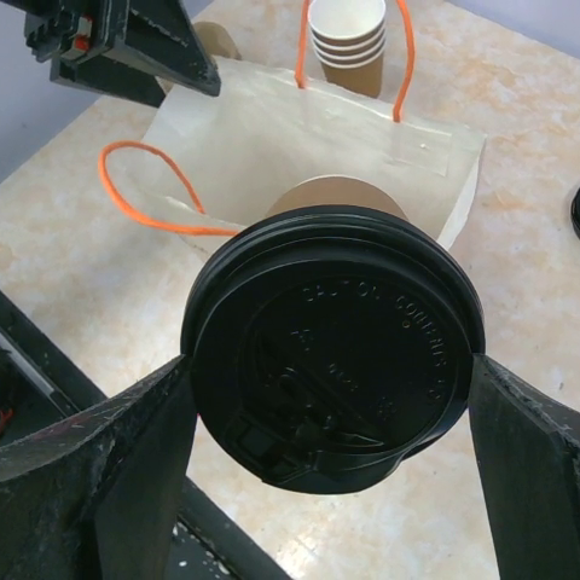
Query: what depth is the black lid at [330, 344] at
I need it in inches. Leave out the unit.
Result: 5.5
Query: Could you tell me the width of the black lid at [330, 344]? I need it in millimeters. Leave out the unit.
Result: 83
